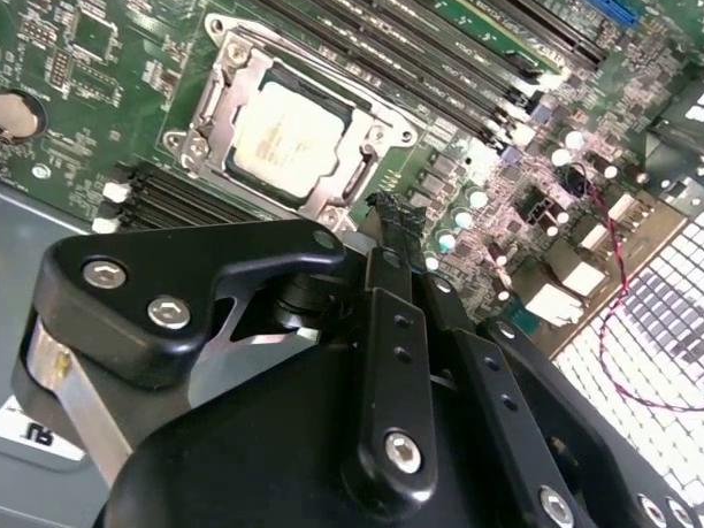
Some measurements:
Taking depth into account, the surface at column 304, row 82 and the surface at column 607, row 509 are 18.0 cm apart.
Of the two, the surface at column 607, row 509 and the surface at column 457, row 61, the one nearest the camera is the surface at column 607, row 509.
Given the surface at column 517, row 107 and the surface at column 529, row 316, the farther one from the lens is the surface at column 529, row 316.
Checking the surface at column 59, row 397 against the surface at column 22, row 140, the farther from the camera turns out to be the surface at column 22, row 140.
The distance from the camera to the surface at column 304, row 82 is 19.5 cm.
The distance separating the surface at column 59, row 397 and the surface at column 457, row 61 is roughly 18.5 cm.
The distance from the surface at column 529, row 316 to the surface at column 22, row 140 is 26.8 cm.
